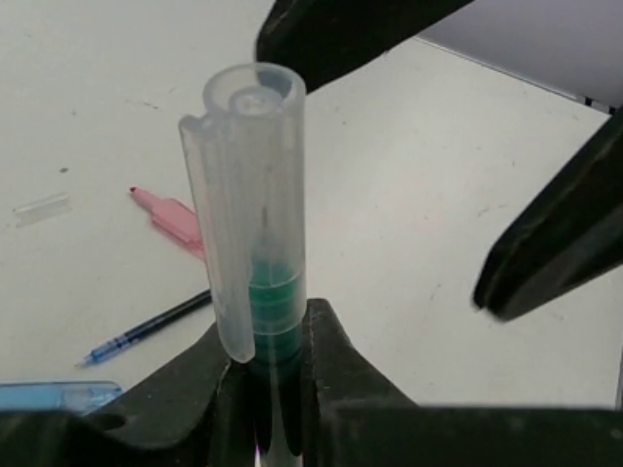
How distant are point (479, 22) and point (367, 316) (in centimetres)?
45.9

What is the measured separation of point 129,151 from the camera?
54.8 centimetres

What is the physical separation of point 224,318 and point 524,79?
771 millimetres

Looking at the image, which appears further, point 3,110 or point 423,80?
point 423,80

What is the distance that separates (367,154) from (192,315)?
0.241m

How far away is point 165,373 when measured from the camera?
0.095 m

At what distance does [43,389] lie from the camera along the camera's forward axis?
1.277 ft

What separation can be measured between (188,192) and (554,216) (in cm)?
48.2

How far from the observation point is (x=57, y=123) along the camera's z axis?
0.555 m

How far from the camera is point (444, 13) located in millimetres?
113

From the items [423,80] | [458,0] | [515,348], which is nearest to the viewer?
[458,0]

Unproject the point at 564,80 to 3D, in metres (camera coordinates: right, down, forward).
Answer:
(0.312, -0.189, 0.765)

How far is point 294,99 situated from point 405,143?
1.834 ft

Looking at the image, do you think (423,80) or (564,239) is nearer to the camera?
(564,239)

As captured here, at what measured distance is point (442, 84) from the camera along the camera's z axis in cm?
68.8

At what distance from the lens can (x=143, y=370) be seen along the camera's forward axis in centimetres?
42.0

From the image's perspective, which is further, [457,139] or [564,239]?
[457,139]

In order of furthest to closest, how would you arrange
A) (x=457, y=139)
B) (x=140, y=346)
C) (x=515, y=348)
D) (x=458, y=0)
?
(x=457, y=139) > (x=515, y=348) > (x=140, y=346) > (x=458, y=0)

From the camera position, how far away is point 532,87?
0.714m

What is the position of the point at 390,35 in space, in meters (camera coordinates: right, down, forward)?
(0.014, -0.034, 0.107)

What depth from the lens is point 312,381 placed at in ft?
0.300

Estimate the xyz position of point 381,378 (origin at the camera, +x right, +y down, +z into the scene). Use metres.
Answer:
(0.011, 0.022, 0.094)

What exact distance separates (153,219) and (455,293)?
0.828 ft
